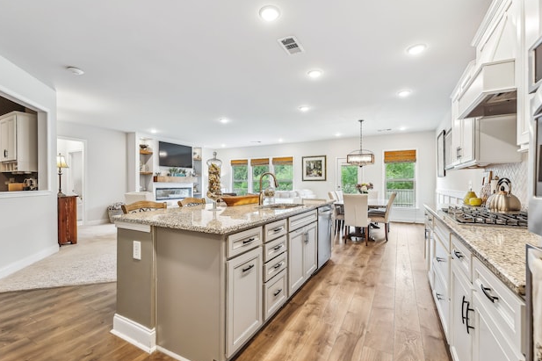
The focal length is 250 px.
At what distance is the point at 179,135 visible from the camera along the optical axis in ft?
25.3

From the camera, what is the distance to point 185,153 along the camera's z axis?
8766 mm

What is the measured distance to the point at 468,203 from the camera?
2682 millimetres

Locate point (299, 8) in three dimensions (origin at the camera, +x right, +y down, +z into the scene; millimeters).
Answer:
(224, -1381, 2052)

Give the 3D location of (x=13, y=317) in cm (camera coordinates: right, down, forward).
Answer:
(-220, 117, 216)

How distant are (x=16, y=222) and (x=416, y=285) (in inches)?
196

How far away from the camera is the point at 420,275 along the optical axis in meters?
3.18

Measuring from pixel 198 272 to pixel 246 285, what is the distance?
35cm

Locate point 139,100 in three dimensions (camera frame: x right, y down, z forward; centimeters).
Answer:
(-227, -137, 436)

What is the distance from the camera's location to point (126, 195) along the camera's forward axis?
536 centimetres

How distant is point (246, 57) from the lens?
2.85 m

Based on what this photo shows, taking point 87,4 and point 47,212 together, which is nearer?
point 87,4

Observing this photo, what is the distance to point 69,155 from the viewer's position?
23.8ft

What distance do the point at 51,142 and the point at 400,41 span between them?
491 centimetres

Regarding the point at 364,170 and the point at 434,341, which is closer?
the point at 434,341

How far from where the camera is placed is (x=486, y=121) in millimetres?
2126

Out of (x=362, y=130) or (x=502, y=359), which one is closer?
(x=502, y=359)

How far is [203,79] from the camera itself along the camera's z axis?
3466mm

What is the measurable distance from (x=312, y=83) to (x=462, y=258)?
2.92 metres

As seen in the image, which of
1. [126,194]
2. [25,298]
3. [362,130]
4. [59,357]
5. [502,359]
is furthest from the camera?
[362,130]

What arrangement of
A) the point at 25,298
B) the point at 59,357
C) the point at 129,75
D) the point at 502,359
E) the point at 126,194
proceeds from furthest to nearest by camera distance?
the point at 126,194 → the point at 129,75 → the point at 25,298 → the point at 59,357 → the point at 502,359

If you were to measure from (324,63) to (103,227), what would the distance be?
6.11 m

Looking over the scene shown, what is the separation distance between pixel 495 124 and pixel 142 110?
208 inches
